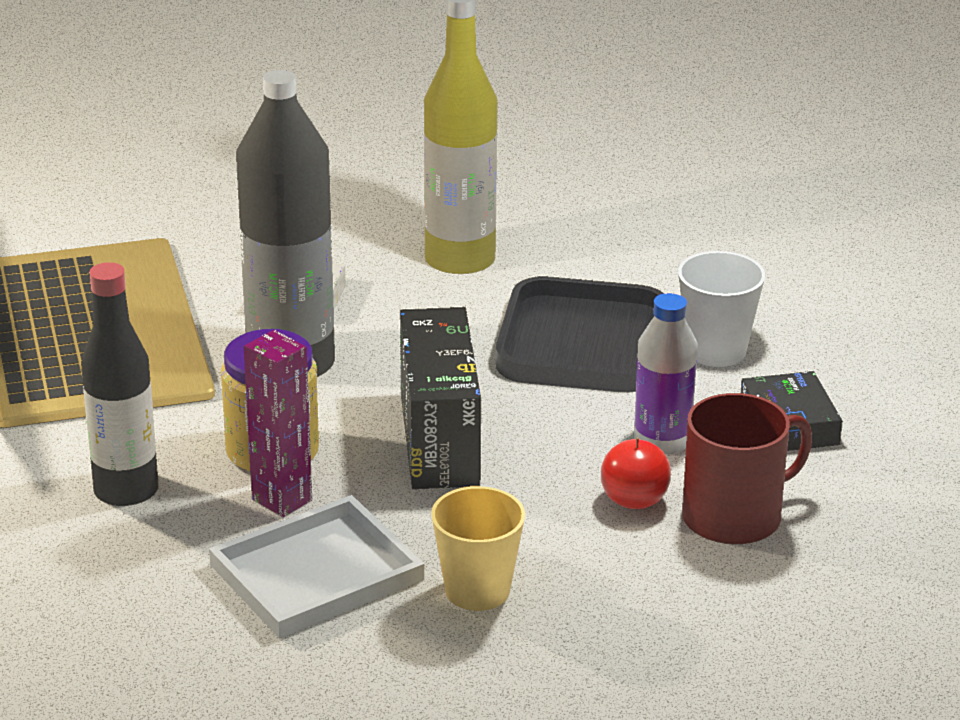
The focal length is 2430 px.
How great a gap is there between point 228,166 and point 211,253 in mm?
197

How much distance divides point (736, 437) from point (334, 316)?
19.22 inches

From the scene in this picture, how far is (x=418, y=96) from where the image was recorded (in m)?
2.92

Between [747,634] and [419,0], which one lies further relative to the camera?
[419,0]

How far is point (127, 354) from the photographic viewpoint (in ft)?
7.02

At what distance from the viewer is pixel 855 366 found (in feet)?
7.94

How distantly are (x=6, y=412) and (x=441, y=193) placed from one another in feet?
1.67

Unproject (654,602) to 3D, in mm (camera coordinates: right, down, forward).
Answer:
(151, 210, 2100)

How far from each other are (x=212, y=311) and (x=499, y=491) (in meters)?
0.53

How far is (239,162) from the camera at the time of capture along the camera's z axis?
2283mm

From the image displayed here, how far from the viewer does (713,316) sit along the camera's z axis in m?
2.38

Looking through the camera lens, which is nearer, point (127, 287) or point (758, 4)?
point (127, 287)

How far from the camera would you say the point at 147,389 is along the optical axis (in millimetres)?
2169

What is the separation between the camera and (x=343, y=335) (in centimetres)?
246.3

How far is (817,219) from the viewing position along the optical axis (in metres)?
2.67

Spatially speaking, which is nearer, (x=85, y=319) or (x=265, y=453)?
(x=265, y=453)

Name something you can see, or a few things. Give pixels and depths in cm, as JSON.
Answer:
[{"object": "box", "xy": [440, 398], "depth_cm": 218.9}, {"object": "bottle", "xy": [286, 221], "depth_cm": 229.0}]

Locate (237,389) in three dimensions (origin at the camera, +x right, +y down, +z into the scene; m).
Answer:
(-0.221, 0.027, 2.209)
